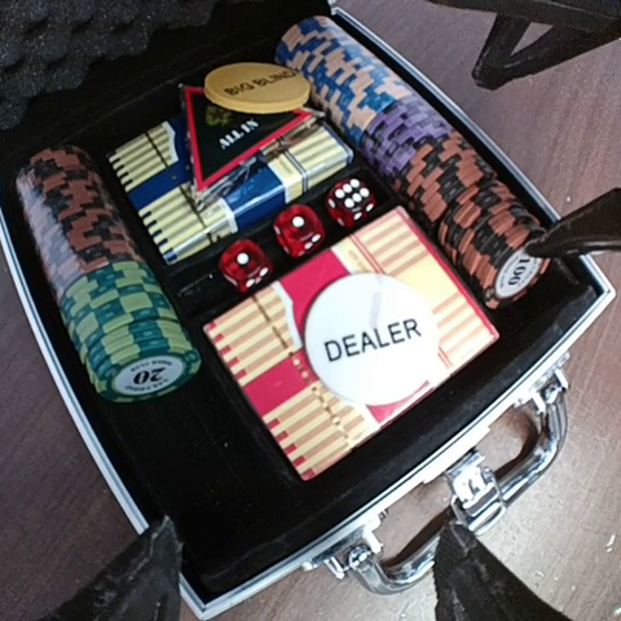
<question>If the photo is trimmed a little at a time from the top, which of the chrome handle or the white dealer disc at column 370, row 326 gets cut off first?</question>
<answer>the white dealer disc</answer>
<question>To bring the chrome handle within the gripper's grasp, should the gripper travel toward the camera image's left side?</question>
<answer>no</answer>
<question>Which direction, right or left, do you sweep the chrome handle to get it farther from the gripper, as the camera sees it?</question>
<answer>right</answer>
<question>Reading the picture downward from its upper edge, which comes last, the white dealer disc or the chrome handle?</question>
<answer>the chrome handle</answer>
